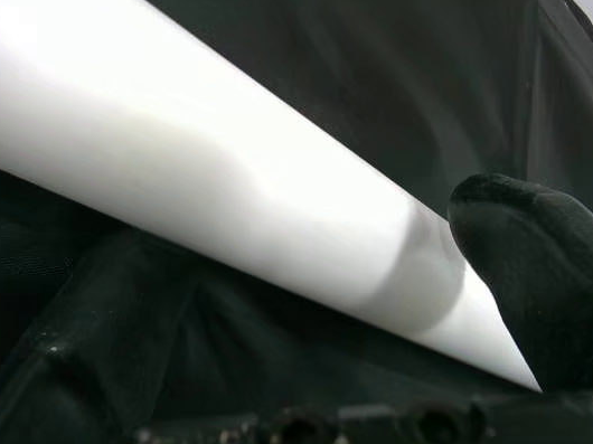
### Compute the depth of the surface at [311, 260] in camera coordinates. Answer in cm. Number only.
8.7

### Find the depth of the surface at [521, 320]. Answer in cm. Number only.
7.5

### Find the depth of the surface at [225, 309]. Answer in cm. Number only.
10.6

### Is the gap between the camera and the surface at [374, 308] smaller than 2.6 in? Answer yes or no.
No

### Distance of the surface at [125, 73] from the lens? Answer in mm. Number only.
64

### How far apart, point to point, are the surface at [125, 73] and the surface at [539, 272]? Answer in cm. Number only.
6.9

